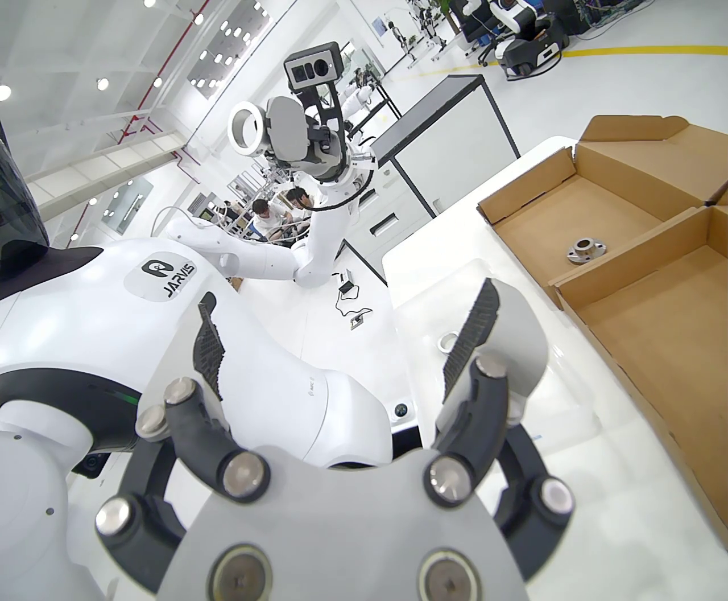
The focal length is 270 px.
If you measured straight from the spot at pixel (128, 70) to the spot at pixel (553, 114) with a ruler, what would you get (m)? ~5.74m
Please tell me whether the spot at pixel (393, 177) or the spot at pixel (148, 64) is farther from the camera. the spot at pixel (148, 64)
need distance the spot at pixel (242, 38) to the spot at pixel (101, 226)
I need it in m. ~4.34m
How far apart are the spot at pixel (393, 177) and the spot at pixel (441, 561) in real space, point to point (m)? ~1.06m
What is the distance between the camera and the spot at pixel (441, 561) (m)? ~0.05m
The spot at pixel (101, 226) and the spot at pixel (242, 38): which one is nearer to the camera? the spot at pixel (242, 38)
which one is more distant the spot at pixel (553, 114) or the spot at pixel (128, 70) the spot at pixel (128, 70)
